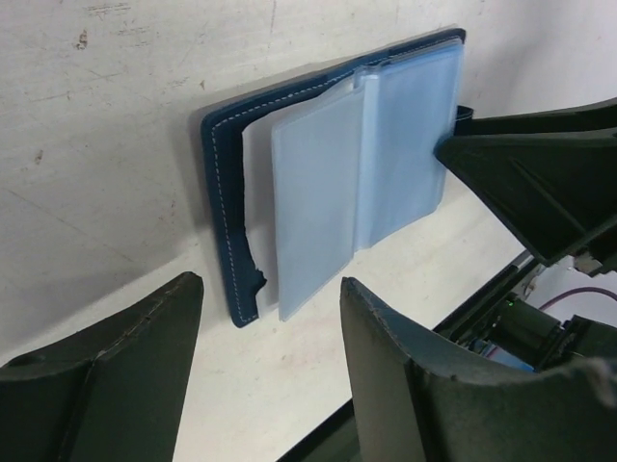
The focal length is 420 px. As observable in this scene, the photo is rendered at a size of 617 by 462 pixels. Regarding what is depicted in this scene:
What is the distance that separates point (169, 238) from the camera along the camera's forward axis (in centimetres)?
15.3

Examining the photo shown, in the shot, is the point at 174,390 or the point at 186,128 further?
the point at 186,128

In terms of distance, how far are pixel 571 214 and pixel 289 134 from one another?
0.147m

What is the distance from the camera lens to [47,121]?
0.110m

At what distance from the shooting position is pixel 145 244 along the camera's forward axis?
0.482 feet

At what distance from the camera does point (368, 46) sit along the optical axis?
0.598 feet

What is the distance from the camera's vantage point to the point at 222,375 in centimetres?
21.1

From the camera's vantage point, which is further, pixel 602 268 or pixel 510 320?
pixel 510 320

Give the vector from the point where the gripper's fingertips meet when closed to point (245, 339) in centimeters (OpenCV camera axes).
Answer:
(-1.8, 3.7, 6.3)

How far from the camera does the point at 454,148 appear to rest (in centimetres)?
22.4

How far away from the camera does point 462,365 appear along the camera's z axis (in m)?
0.073

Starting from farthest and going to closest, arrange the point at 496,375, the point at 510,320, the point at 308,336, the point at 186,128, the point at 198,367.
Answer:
the point at 510,320 > the point at 308,336 > the point at 198,367 > the point at 186,128 > the point at 496,375

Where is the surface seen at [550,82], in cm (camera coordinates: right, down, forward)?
(18.7, -11.5, 33.3)

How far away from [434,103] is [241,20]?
0.375 feet

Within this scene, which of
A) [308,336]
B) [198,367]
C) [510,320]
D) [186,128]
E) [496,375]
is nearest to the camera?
[496,375]

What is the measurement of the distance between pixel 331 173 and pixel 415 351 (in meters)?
0.111

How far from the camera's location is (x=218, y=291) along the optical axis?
0.600ft

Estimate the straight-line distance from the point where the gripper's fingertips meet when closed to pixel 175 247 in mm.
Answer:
39

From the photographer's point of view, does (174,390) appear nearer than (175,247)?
Yes

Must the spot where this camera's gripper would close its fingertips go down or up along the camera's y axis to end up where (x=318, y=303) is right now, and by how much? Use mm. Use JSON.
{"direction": "down", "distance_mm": 24}

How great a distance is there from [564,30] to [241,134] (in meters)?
0.286

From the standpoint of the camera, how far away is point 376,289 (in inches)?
11.23

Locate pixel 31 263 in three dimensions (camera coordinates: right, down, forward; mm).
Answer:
(-85, 10, 122)

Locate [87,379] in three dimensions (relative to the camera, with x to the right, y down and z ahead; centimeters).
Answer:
(-3.5, 2.4, 6.4)

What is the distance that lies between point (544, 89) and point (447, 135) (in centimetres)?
15.6

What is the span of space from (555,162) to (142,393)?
0.665ft

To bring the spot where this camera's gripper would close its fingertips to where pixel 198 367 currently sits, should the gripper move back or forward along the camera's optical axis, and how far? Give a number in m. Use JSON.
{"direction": "forward", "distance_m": 0.047}
